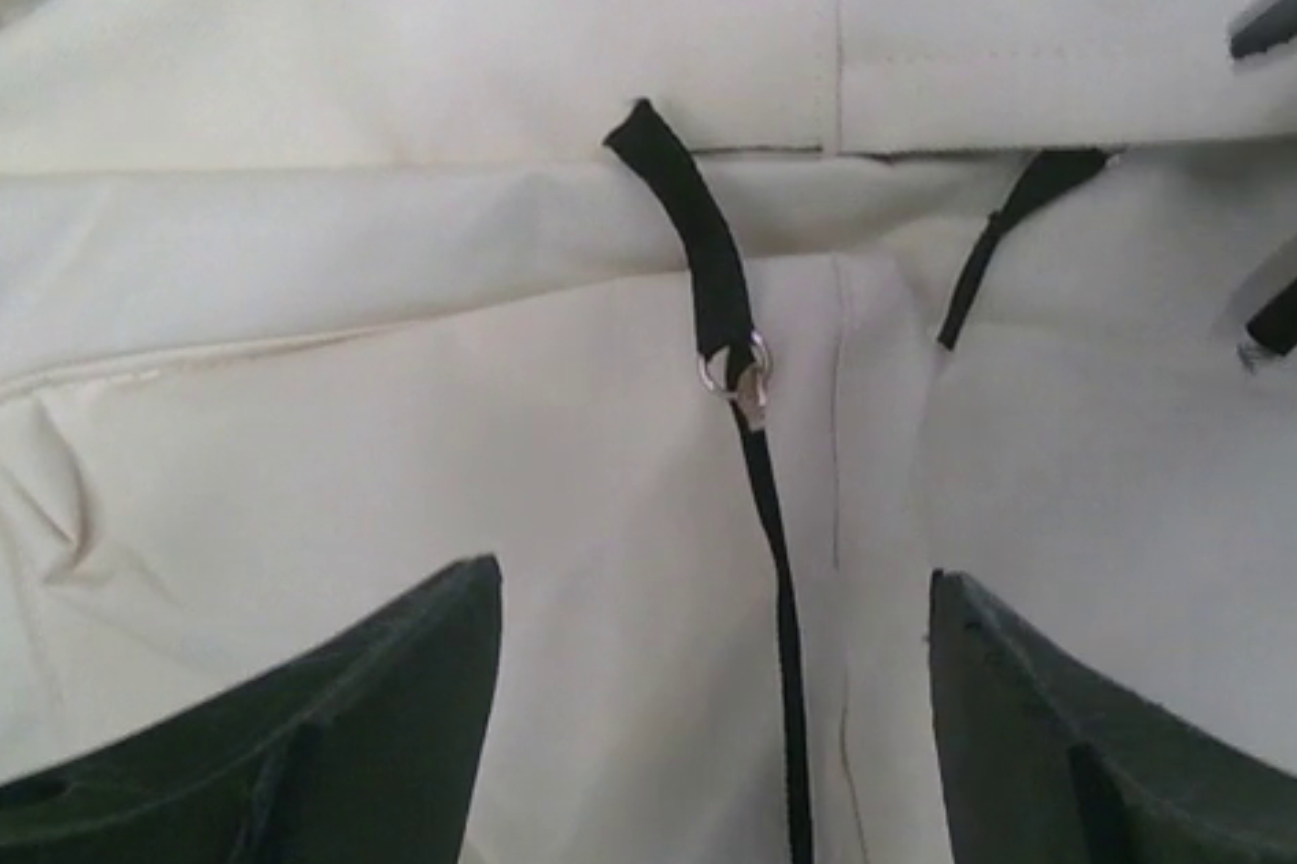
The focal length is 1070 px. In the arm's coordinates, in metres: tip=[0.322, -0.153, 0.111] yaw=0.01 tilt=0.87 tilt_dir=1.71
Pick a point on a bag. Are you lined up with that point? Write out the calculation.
Bag: pixel (286, 303)
Where the gripper would land if it went straight down: (757, 556)
Error right in the image ~ -0.091 m
Error up in the image ~ 0.047 m
Image right, in the arm's axes = (cos(yaw), sin(yaw)) = (cos(0.01), sin(0.01)) = (1.000, 0.010)
Image up, in the arm's axes = (-sin(yaw), cos(yaw)) = (-0.010, 1.000)
Move = error right * image right + error up * image up = -0.091 * (1.000, 0.010) + 0.047 * (-0.010, 1.000) = (-0.091, 0.046) m
Target = tip + move = (0.322, -0.153) + (-0.091, 0.046) = (0.231, -0.107) m
Length of the move = sqrt((-0.091)**2 + 0.046**2) = 0.102 m
Lined up (within 0.02 m)? 0.102 >= 0.02, so no
